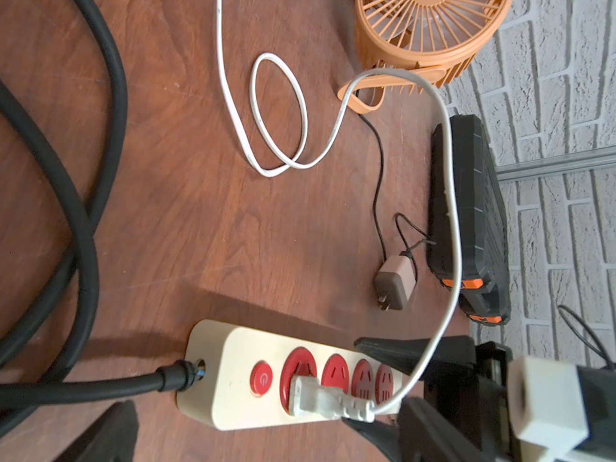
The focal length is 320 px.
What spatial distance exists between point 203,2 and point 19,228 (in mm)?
153

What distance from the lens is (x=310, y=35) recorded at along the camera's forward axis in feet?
0.904

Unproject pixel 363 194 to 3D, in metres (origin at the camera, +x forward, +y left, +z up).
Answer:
(0.343, -0.056, 0.036)

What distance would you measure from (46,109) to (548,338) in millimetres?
890

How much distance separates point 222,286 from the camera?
0.590 feet

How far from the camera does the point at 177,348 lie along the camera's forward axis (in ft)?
0.506

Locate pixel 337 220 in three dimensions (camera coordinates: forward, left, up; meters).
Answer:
(0.295, -0.025, 0.009)

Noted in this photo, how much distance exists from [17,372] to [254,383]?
97 millimetres

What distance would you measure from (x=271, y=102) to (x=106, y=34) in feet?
0.388

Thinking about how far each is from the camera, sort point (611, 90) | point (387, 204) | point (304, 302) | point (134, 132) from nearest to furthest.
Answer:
point (134, 132), point (304, 302), point (387, 204), point (611, 90)

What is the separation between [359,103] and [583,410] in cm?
26.4

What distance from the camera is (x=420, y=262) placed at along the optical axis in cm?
49.1

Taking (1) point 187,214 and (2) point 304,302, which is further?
(2) point 304,302

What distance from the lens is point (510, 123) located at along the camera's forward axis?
0.743m

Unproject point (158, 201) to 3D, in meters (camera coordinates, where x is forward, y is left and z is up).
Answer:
(0.149, 0.074, 0.014)

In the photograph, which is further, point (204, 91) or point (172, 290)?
point (204, 91)

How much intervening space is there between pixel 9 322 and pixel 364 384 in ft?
0.754

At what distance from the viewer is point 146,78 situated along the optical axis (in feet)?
0.480

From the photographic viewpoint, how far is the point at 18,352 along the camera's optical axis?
0.322 ft

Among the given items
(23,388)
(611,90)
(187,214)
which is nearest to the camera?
(23,388)

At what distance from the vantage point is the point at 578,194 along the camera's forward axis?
2.589 ft

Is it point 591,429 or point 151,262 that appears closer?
point 151,262

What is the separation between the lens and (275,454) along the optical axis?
0.209 metres
